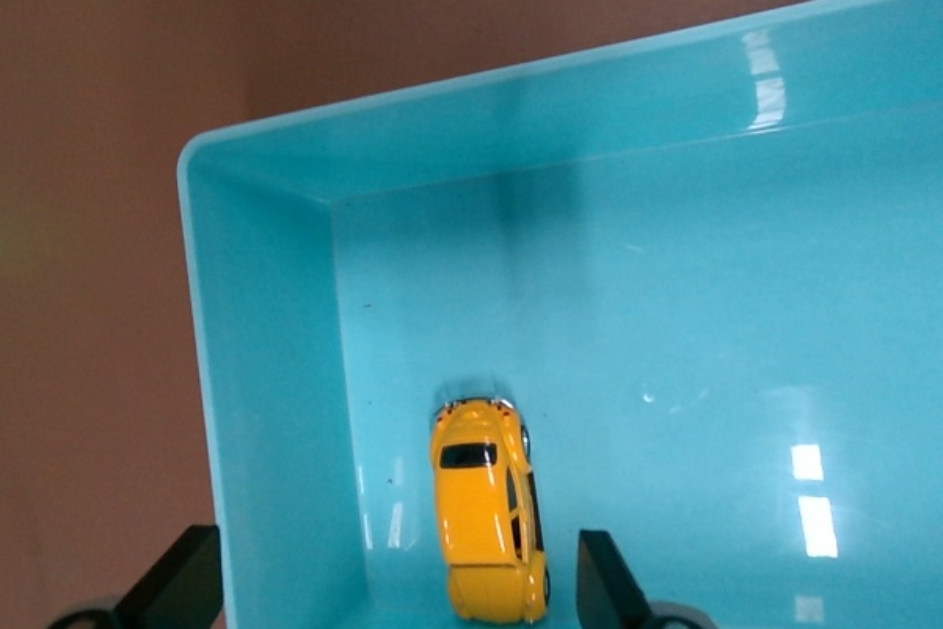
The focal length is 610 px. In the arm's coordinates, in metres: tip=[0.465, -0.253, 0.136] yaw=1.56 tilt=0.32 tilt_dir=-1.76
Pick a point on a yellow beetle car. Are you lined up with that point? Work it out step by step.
Yellow beetle car: pixel (480, 446)
Spot straight below the gripper: (496, 441)
Error right in the picture: about -0.007 m
Error up in the picture: about -0.002 m
Picture right, in the arm's axes = (cos(yaw), sin(yaw)) = (cos(1.56), sin(1.56)) = (0.011, 1.000)
Picture up, in the arm's axes = (-sin(yaw), cos(yaw)) = (-1.000, 0.011)
Move = error right * picture right + error up * picture up = -0.007 * (0.011, 1.000) + (-0.002) * (-1.000, 0.011) = (0.002, -0.007) m
Goal = tip + move = (0.465, -0.253) + (0.002, -0.007) = (0.467, -0.260) m
Length of the move = sqrt(0.002^2 + (-0.007)^2) = 0.007 m
Lined up (within 0.02 m)? 0.007 < 0.02, so yes
